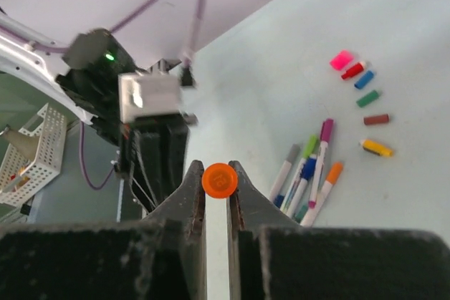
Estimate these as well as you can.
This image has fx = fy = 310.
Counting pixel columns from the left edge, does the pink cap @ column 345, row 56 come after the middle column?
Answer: yes
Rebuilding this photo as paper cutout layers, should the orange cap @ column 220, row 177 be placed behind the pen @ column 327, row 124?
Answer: no
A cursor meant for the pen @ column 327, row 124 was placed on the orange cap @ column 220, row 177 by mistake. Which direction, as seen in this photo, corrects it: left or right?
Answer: right
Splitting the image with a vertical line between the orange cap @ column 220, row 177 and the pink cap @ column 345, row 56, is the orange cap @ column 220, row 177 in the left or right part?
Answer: left
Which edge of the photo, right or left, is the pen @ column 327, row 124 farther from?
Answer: left
